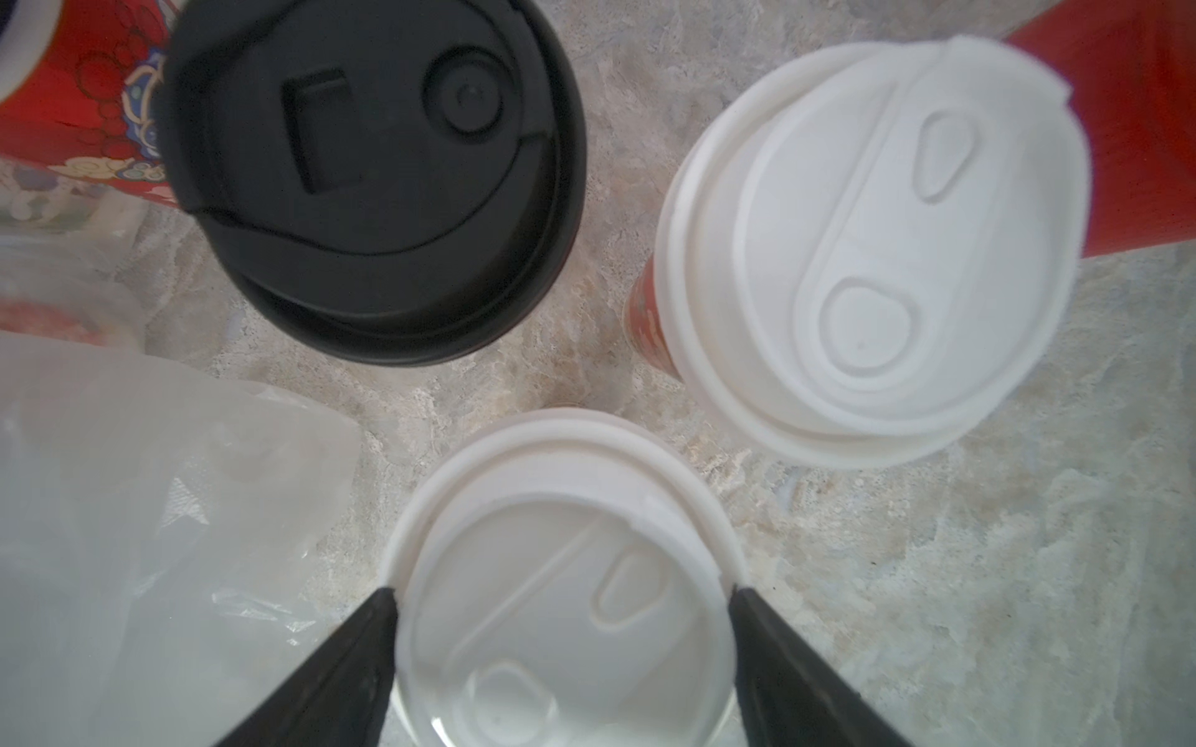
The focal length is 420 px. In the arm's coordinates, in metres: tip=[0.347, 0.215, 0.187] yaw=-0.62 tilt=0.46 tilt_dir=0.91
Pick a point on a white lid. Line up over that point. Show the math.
White lid: at (567, 639)
Going straight down, the gripper lands at: (574, 612)
Offset right in the image: about -0.002 m
Offset up in the image: about -0.001 m
Image right, in the arm's axes = (cos(yaw), sin(yaw)) = (cos(-0.62), sin(-0.62)) = (0.814, -0.581)
Image up, in the arm's axes = (-sin(yaw), cos(yaw)) = (0.581, 0.814)
Move = offset right * image right + offset up * image up = -0.002 * (0.814, -0.581) + (-0.001) * (0.581, 0.814) = (-0.002, 0.000) m
Target = tip + move = (0.347, 0.215) + (-0.002, 0.000) = (0.345, 0.215) m
Length of the move = sqrt((-0.002)^2 + 0.000^2) = 0.002 m
Already lined up (within 0.02 m)? 0.002 < 0.02, so yes
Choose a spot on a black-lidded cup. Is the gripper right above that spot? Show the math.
Black-lidded cup: at (371, 136)
Going straight down, the gripper lands at: (574, 612)
Offset right in the image: about -0.043 m
Offset up in the image: about 0.097 m
Image right, in the arm's axes = (cos(yaw), sin(yaw)) = (cos(-0.62), sin(-0.62)) = (0.814, -0.581)
Image up, in the arm's axes = (-sin(yaw), cos(yaw)) = (0.581, 0.814)
Move = offset right * image right + offset up * image up = -0.043 * (0.814, -0.581) + 0.097 * (0.581, 0.814) = (0.021, 0.104) m
Target = tip + move = (0.347, 0.215) + (0.021, 0.104) = (0.368, 0.319) m
Length of the move = sqrt(0.021^2 + 0.104^2) = 0.106 m
Lined up (within 0.02 m)? 0.106 >= 0.02, so no
